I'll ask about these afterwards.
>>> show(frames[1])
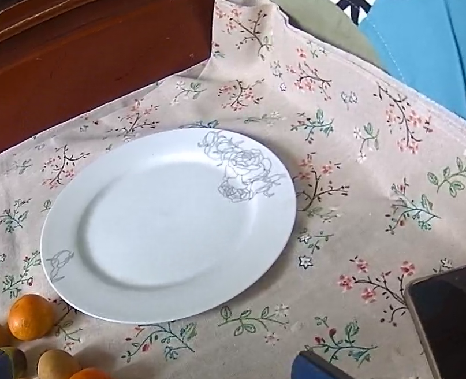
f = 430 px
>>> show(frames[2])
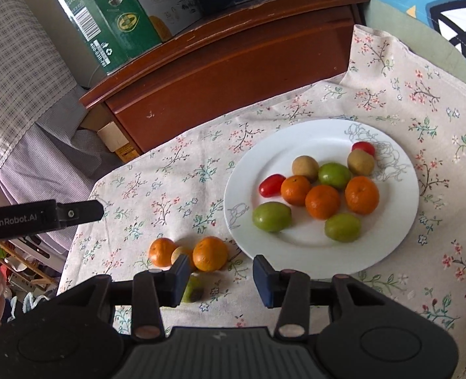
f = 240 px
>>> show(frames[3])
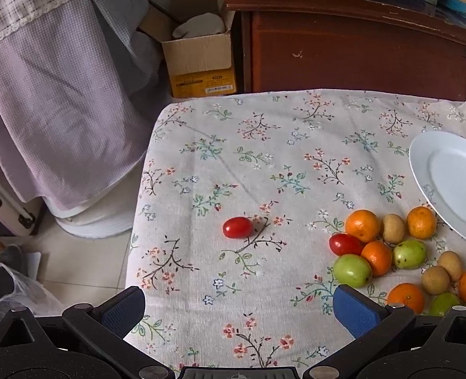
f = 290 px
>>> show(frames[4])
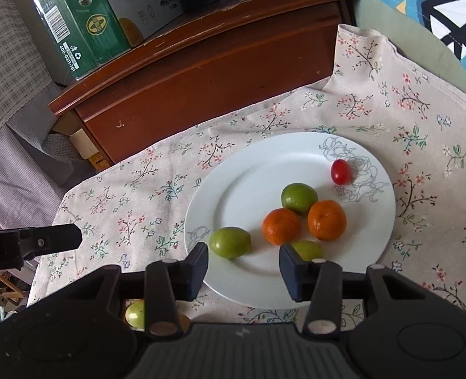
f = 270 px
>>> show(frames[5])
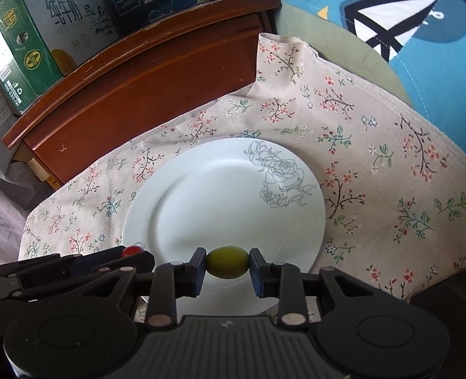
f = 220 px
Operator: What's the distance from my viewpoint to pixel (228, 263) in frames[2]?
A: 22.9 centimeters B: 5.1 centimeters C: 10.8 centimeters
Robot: A
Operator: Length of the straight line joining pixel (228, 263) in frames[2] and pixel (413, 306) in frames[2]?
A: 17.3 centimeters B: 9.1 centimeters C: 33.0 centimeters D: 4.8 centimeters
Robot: A
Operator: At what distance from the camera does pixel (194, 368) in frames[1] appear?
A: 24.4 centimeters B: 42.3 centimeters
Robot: A
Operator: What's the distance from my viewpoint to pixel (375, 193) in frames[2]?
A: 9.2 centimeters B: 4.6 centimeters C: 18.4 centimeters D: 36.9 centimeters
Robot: C
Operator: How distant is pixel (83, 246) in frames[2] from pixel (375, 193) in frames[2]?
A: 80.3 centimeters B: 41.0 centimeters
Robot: B
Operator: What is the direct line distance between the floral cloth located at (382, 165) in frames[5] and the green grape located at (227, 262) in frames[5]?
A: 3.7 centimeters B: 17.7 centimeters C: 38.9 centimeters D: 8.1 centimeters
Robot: B
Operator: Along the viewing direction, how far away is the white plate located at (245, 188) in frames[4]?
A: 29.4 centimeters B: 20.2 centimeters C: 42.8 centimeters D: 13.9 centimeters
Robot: A
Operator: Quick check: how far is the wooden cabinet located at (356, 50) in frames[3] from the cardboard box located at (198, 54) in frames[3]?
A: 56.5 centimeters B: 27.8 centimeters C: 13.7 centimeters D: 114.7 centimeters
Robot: B
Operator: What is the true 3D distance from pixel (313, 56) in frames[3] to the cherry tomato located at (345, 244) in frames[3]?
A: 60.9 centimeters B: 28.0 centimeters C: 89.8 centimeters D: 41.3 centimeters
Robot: B
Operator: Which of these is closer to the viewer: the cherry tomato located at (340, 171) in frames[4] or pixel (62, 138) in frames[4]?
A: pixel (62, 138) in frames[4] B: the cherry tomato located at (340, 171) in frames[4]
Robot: B
